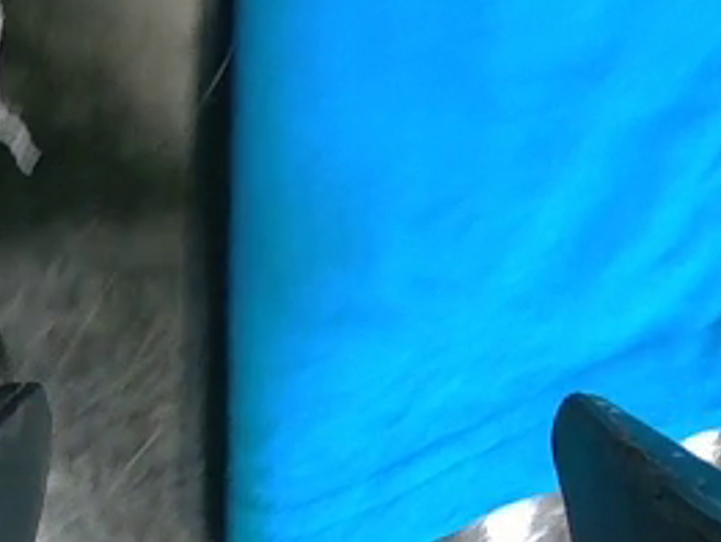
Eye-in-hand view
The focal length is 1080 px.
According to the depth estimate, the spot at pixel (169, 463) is 180 millimetres from the camera.
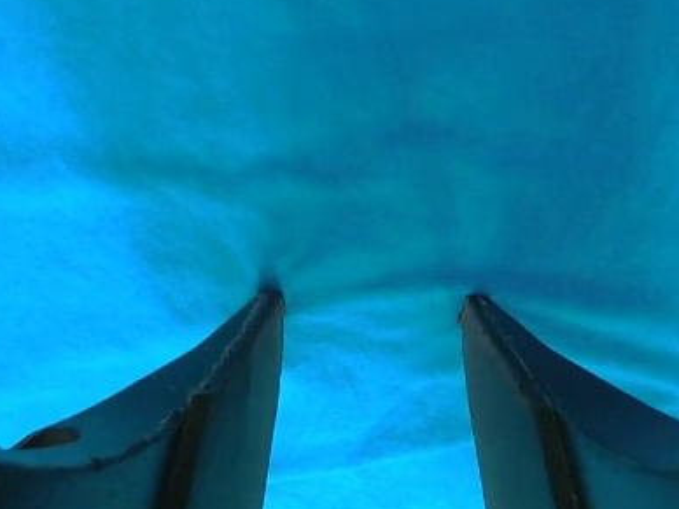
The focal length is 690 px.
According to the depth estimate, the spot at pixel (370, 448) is 173 millimetres from the camera.
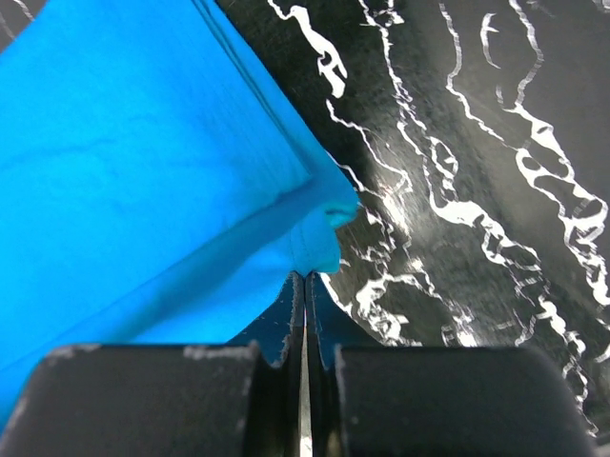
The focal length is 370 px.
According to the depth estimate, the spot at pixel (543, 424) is 30 millimetres from the camera.
